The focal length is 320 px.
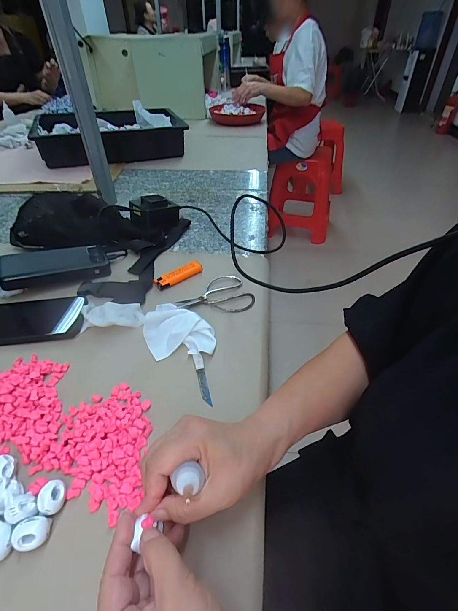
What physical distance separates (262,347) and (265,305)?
78 millimetres

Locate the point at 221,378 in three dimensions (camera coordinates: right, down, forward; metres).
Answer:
(-0.009, 0.087, 0.374)

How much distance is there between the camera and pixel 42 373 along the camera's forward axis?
37.6 cm

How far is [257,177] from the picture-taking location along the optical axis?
0.887 m

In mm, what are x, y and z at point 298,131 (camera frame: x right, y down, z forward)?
(367, -918, 1670)

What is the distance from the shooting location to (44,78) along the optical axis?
198.9 cm

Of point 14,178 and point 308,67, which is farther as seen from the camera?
point 308,67

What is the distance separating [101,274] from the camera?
1.724 feet

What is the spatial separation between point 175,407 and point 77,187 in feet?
2.496

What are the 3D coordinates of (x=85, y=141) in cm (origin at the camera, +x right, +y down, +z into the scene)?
(-30.3, -34.6, 66.7)

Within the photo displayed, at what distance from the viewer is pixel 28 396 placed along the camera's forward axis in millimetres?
346

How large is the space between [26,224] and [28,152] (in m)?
0.739

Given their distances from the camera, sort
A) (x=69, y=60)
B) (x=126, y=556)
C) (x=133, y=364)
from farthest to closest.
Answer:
(x=69, y=60), (x=133, y=364), (x=126, y=556)

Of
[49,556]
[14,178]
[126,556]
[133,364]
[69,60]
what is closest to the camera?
[126,556]

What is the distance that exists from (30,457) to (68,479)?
1.88 inches

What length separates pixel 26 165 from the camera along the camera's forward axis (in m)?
1.141

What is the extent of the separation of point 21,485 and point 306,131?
6.221ft

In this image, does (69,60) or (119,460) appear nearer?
(119,460)

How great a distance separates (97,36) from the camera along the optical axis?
1.568 meters

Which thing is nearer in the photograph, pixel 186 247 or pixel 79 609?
pixel 79 609

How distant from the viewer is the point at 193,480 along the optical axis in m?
0.216

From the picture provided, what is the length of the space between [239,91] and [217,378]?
4.757ft

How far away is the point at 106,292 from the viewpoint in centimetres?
49.4
